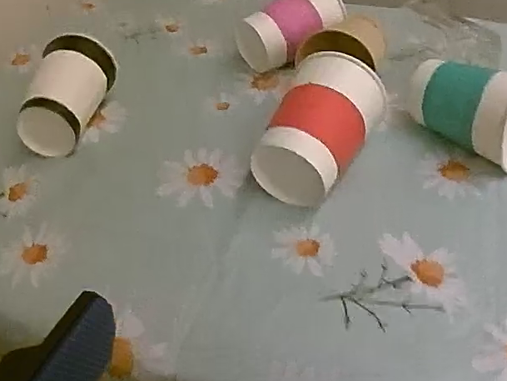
Operator: Determine if the black-banded white cup at (78, 71) sits right or left of the teal cup at (489, 112) in the picture.
Robot: left
Operator: Horizontally in the image, is the teal cup at (489, 112) on the left or the right of the pink cup at (268, 37)?
Robot: right
Operator: Take the teal cup at (489, 112) as the reference point: in the frame, is the pink cup at (268, 37) up or down from it?
Robot: up
Operator: Going by the photo, to move the black-banded white cup at (78, 71) to where the brown cup at (355, 37) is, would you go right or left?
Robot: right
Operator: What is the camera-frame offset (left/right, up/down, forward/back) of the black-banded white cup at (78, 71) relative to the red-sleeved cup at (323, 120)? Use cm. Positive means right and down and forward.
Robot: (-19.9, -4.8, 6.3)
